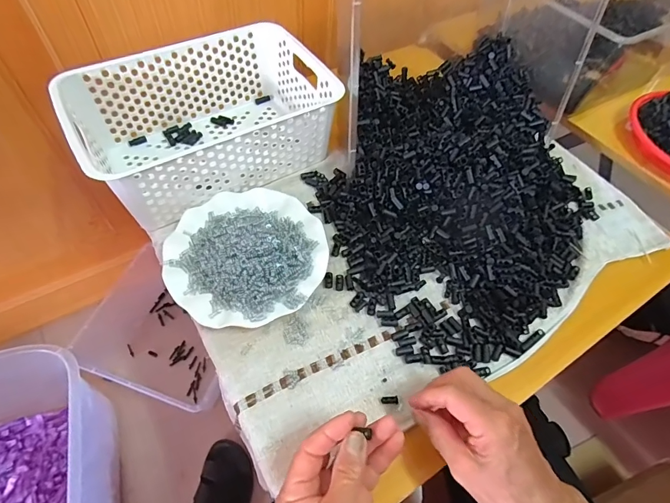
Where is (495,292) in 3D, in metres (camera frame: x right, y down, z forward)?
(0.184, 0.047, 0.449)

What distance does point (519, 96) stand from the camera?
0.540m

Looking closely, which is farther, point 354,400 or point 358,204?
point 358,204

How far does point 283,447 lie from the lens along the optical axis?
36.5 cm

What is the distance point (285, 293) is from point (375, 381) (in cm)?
13.3

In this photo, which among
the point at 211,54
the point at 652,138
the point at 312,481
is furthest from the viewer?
the point at 652,138

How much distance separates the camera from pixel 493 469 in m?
0.293

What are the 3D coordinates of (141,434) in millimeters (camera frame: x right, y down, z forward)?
(-396, 375, 798)

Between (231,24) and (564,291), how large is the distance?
0.621 metres

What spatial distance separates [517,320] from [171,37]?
0.622 m

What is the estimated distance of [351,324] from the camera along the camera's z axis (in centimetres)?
43.5

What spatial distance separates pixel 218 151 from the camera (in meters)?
0.439

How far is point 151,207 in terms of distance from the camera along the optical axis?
1.477 feet

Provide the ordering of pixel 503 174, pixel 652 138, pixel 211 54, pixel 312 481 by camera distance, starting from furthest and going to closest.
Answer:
pixel 652 138 → pixel 211 54 → pixel 503 174 → pixel 312 481

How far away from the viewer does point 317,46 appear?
723 millimetres

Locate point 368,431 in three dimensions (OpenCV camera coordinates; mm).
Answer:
(28, 147, 320)

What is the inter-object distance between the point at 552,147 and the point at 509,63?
0.147 meters

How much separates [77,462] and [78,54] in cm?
58.5

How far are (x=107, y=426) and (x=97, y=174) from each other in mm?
574

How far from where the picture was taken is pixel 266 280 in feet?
1.400

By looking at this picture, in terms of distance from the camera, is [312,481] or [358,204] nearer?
[312,481]

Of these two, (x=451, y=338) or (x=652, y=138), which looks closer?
(x=451, y=338)

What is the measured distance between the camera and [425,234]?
0.501m
